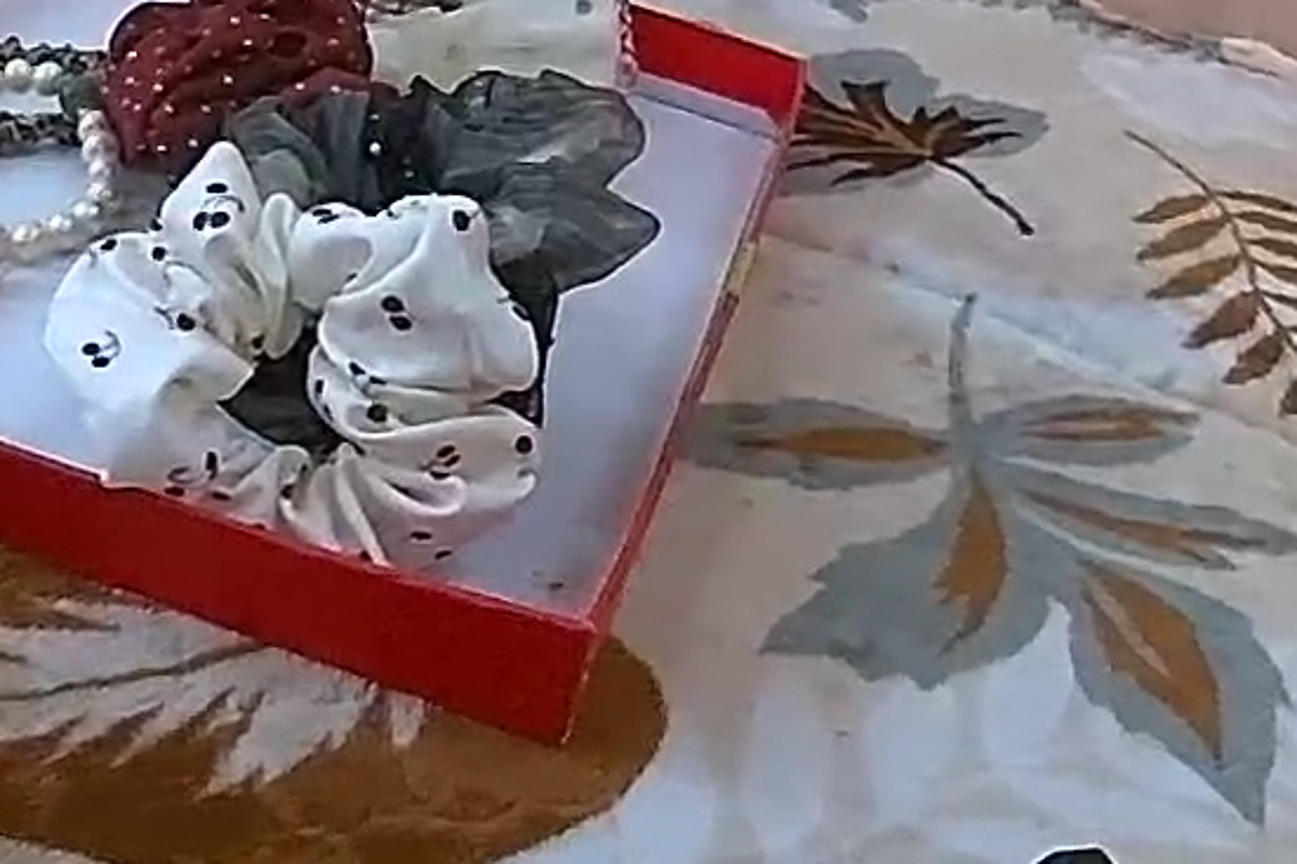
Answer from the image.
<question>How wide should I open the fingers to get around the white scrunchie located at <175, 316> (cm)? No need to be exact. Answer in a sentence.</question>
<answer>From the image, the width of the white scrunchie located at <175, 316> is estimated at 6 cm.</answer>
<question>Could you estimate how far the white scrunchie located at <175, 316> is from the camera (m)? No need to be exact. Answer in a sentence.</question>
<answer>Relative to the camera, the white scrunchie located at <175, 316> sits at a depth of 0.25 m.</answer>
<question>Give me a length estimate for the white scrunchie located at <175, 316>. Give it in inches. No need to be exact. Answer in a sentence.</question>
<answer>A ruler laid along the white scrunchie located at <175, 316> would read about 3 in.</answer>
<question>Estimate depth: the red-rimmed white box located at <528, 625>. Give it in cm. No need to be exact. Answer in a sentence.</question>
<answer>The z-distance from the camera to the red-rimmed white box located at <528, 625> is 24 cm.</answer>
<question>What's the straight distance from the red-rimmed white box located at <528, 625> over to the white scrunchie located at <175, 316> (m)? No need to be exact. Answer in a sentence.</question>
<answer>distance from the red-rimmed white box located at <528, 625> to the white scrunchie located at <175, 316> is roughly 0.08 m</answer>
